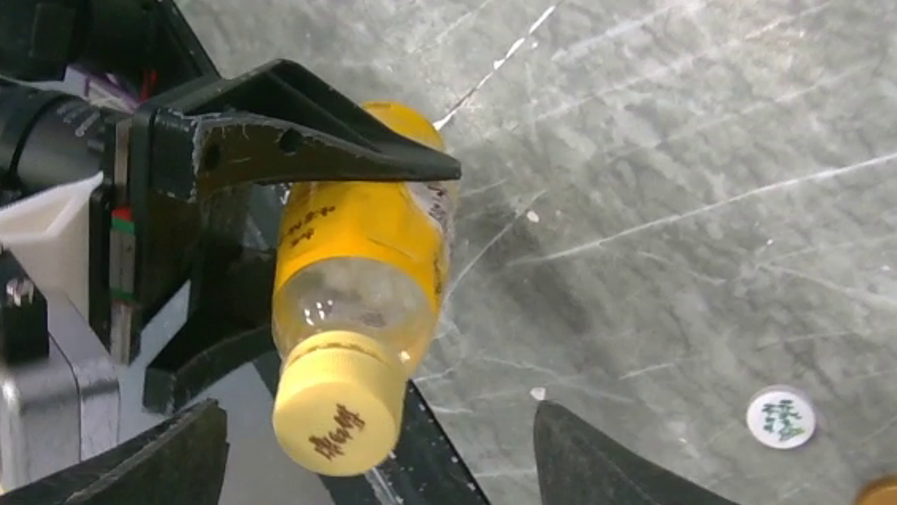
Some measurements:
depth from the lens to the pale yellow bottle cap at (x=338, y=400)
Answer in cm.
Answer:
~13.8 centimeters
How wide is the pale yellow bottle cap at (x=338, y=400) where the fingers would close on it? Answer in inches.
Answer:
~1.1 inches
